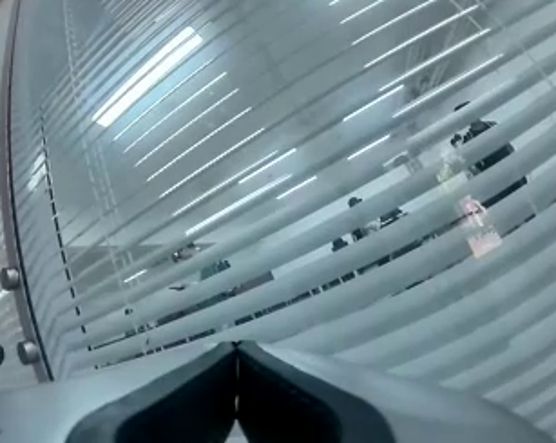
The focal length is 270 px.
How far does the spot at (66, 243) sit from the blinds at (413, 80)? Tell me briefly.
Best guess: 34.7 centimetres.
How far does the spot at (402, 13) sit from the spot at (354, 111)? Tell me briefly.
Best guess: 8.9 centimetres.
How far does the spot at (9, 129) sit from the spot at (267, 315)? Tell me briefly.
Best guess: 48.1 centimetres.
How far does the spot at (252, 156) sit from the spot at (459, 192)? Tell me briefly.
Best guess: 13.3 centimetres.
